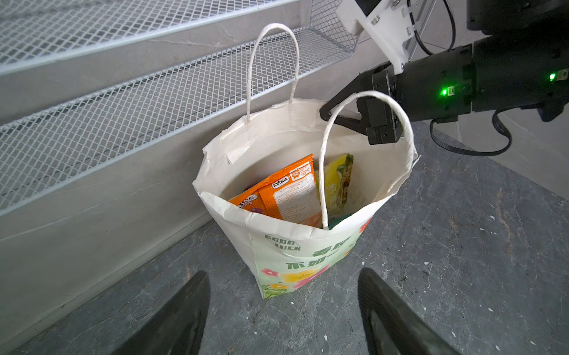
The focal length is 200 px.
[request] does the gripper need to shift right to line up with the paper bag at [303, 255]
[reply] yes
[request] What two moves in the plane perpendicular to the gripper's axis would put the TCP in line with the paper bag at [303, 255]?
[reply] 1.9 cm to the right, 6.9 cm down
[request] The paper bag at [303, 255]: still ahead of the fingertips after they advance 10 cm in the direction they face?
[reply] no
